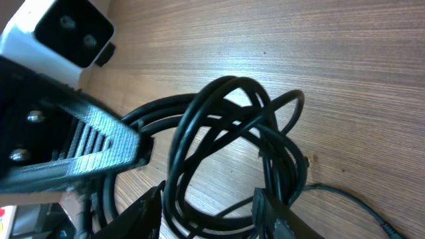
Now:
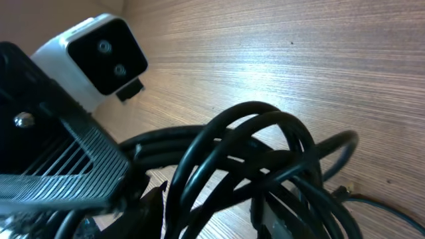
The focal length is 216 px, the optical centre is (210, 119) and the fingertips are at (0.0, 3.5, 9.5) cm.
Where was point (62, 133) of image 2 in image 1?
[72, 119]
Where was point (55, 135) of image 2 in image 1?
[68, 122]
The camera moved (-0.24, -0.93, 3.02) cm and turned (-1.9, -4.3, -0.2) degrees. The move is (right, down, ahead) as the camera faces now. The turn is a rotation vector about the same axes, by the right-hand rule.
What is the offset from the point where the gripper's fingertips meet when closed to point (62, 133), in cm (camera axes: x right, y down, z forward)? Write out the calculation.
Same point in image 1: (72, 119)
Lens distortion: small
Without the rotation = (72, 119) rotated by (1.9, 4.3, 0.2) degrees = (94, 112)
Parallax in x = 94 - 62 = 32 px
Pixels from centre = 94 - 210 = -116 px
Depth = (focal length × move right - pixels from centre × move ahead) / parallax = (216 × (-0.24) - (-116) × 3.02) / 32 = (-51.84 - (-350.32)) / 32 = 298.48 / 32 = 9.3 cm
Right of the camera = (x - centre x) × depth / focal length = (62 - 210) × 9.3 / 216 = -6.4 cm
Down from the camera = (y - centre y) × depth / focal length = (133 - 119) × 9.3 / 216 = 0.6 cm
From the fingertips = (right, down, depth) - fingertips = (-6.4, 0.6, 9.3) - (0.0, 3.5, 9.5) = (-6.4, -2.9, -0.2) cm
Between the fingers? no
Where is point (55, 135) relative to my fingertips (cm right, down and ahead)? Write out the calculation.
Same point in image 1: (68, 122)
Lens distortion: small
Without the rotation = (68, 122) rotated by (1.9, 4.3, 0.2) degrees = (90, 114)
Parallax in x = 90 - 55 = 35 px
Pixels from centre = 90 - 210 = -120 px
Depth = (focal length × move right - pixels from centre × move ahead) / parallax = (216 × (-0.24) - (-120) × 3.02) / 35 = (-51.84 - (-362.4)) / 35 = 310.56 / 35 = 8.9 cm
Right of the camera = (x - centre x) × depth / focal length = (55 - 210) × 8.9 / 216 = -6.4 cm
Down from the camera = (y - centre y) × depth / focal length = (135 - 119) × 8.9 / 216 = 0.7 cm
From the fingertips = (right, down, depth) - fingertips = (-6.4, 0.7, 8.9) - (0.0, 3.5, 9.5) = (-6.4, -2.8, -0.6) cm
Between the fingers? no
